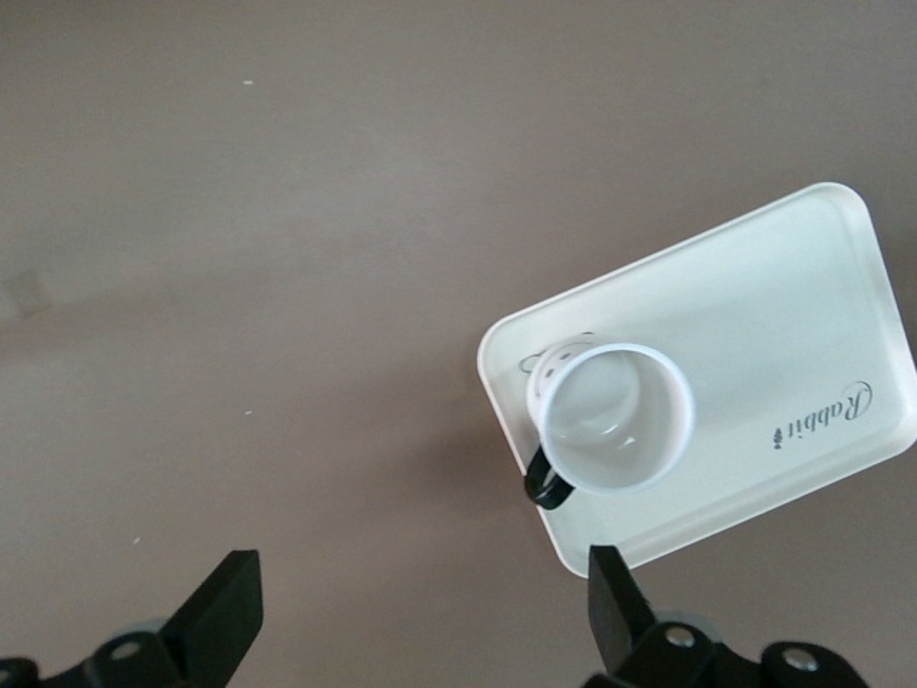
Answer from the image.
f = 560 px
Determine which is closer to the fingertips between the tray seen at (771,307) and the cup.
cup
